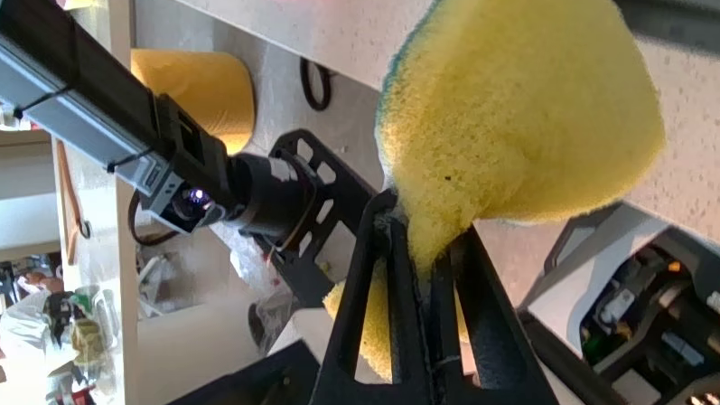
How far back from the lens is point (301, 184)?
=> 0.66 metres
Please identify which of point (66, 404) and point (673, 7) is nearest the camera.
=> Point (673, 7)
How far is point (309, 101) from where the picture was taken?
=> 2.16 metres
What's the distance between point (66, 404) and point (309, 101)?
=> 1.27 metres
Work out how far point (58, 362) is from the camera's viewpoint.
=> 1.75 metres
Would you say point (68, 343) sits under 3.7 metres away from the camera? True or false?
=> True
